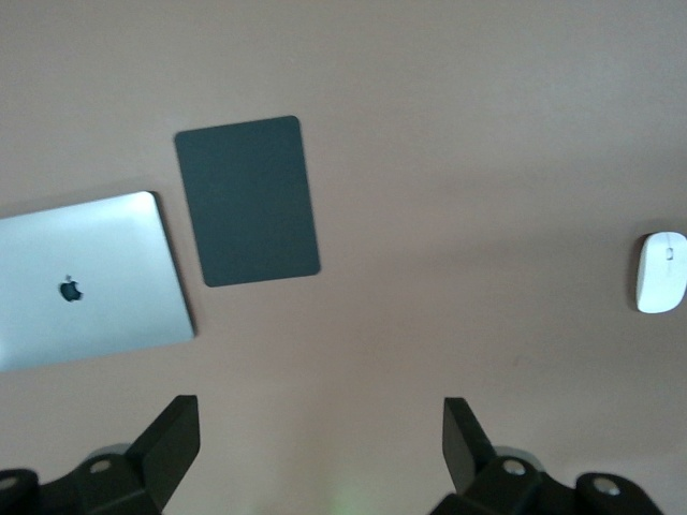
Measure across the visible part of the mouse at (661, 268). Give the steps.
Physical span ≈ 11.0 cm
Opposite edges: (661, 232), (661, 312)
Apparent span = 312 − 232 = 80 px
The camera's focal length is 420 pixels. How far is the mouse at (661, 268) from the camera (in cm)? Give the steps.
Distance = focal length × physical span / apparent span = 420 × 11.0 / 80 = 57.8 cm
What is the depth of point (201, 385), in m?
0.610
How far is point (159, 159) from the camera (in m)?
0.534
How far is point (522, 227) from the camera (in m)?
0.552
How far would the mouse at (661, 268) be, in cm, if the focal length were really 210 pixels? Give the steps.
Distance = focal length × physical span / apparent span = 210 × 11.0 / 80 = 28.9 cm
